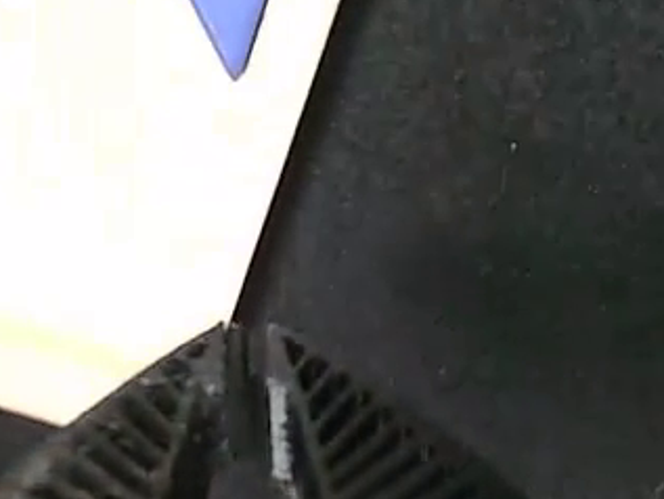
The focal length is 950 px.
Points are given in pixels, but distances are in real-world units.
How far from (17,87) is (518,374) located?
0.10 meters

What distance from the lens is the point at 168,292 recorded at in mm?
159

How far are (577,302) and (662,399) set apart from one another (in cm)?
2.4

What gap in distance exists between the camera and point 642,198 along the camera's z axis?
15.9 cm

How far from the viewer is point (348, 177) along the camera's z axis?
155 millimetres

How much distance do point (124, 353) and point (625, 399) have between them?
0.09 m

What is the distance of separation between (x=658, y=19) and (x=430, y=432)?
0.267 feet

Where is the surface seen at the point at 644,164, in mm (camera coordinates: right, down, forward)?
(51, -14, 157)

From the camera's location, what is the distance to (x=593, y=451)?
0.565 feet

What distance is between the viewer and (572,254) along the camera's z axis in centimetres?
16.2

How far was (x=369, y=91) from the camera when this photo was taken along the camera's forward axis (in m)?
0.15

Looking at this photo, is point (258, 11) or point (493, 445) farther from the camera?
point (493, 445)

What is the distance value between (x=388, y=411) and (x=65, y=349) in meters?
0.07

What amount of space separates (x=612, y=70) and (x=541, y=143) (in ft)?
0.05

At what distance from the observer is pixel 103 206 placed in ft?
0.51

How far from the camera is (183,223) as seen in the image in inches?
6.17

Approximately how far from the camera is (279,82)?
0.494 ft

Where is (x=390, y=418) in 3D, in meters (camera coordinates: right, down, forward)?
(0.007, 0.020, 0.111)

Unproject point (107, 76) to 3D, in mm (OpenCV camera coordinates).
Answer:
(-35, -27, 149)
